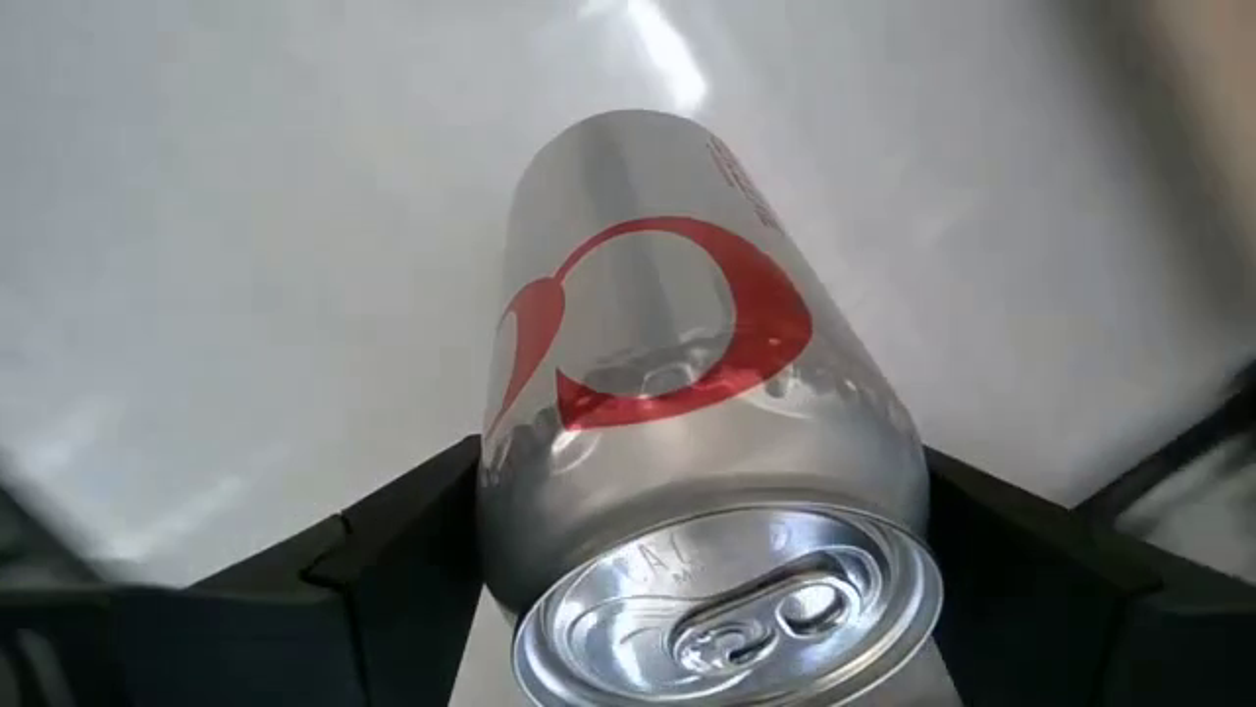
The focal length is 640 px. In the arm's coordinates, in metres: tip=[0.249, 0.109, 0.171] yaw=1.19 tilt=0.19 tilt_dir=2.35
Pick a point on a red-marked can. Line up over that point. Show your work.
Red-marked can: pixel (685, 472)
Going straight down, the gripper lands at: (696, 462)
Offset right in the picture ~ -0.008 m
Offset up in the picture ~ 0.013 m
Picture right, in the arm's axes = (cos(yaw), sin(yaw)) = (cos(1.19), sin(1.19)) = (0.372, 0.928)
Picture up, in the arm's axes = (-sin(yaw), cos(yaw)) = (-0.928, 0.372)
Move = offset right * picture right + offset up * picture up = -0.008 * (0.372, 0.928) + 0.013 * (-0.928, 0.372) = (-0.015, -0.003) m
New position = tip + move = (0.249, 0.109) + (-0.015, -0.003) = (0.234, 0.106) m
Length of the move = sqrt((-0.015)**2 + (-0.003)**2) = 0.015 m
Already lined up (within 0.02 m)? 0.015 < 0.02, so yes
